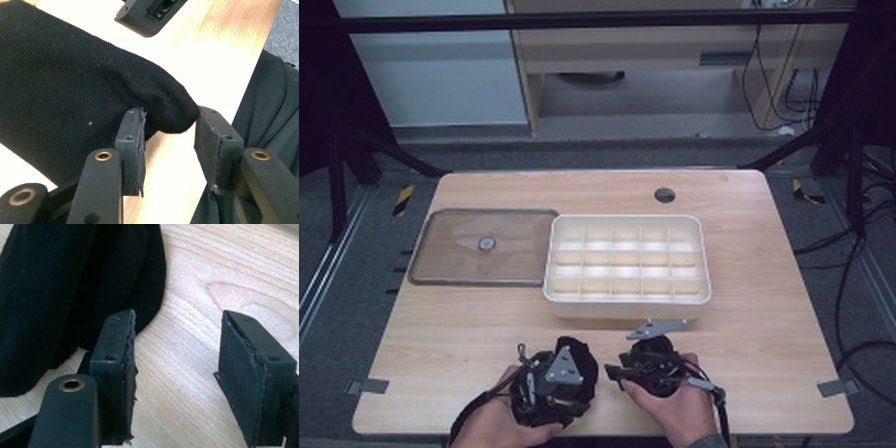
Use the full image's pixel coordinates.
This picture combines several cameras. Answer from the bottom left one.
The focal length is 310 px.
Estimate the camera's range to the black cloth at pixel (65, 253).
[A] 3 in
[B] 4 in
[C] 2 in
B
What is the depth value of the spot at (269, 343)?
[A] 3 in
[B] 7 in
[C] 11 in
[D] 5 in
A
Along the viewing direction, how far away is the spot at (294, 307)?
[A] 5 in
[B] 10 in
A
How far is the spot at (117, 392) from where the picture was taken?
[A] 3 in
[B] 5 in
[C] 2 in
A
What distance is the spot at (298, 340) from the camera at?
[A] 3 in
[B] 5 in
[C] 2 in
B
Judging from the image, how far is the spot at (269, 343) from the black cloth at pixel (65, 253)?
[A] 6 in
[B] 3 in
B
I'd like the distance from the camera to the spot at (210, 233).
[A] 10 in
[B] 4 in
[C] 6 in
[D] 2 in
C
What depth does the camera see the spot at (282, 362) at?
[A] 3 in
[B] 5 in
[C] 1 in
A
